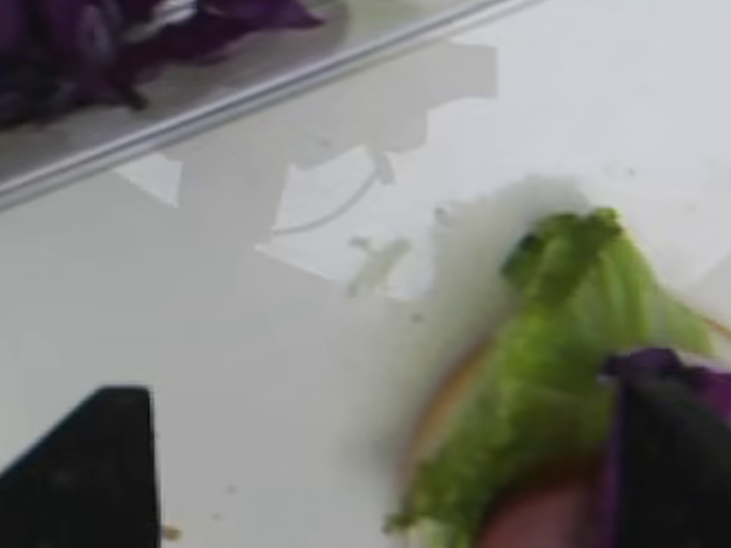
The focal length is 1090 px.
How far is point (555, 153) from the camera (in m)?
0.23
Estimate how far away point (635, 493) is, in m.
0.11
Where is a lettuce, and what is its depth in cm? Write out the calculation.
Pixel: (591, 305)
Opposite edges: (430, 529), (642, 260)
Size in the image = √((642 - 430)² + (529 - 260)²) = 342 px
Actual size ≈ 7.2 cm
Depth = focal length × actual size / size in the image = 1090 × 7.2 / 342 = 22.9 cm
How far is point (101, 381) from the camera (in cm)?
23.6
